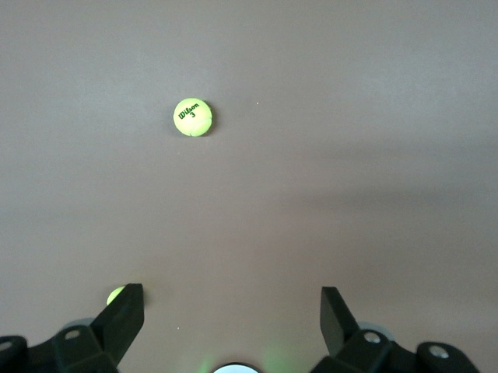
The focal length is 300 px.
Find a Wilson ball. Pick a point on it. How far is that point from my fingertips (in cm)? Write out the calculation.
Where the fingertips would meet: pixel (232, 303), depth ≈ 16.4 cm
Wilson ball: pixel (192, 116), depth ≈ 52.1 cm
Forward = object depth - fingertip depth = 52.1 - 16.4 = 35.7 cm
Right of the fingertips ≈ -9.1 cm
Down from the fingertips ≈ -18.8 cm
Total distance = sqrt(forward^2 + right^2 + down^2) = sqrt(35.7^2 + (-9.1)^2 + (-18.8)^2) = 41.4 cm
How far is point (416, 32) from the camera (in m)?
0.545
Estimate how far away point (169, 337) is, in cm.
69.5
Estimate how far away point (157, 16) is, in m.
0.541
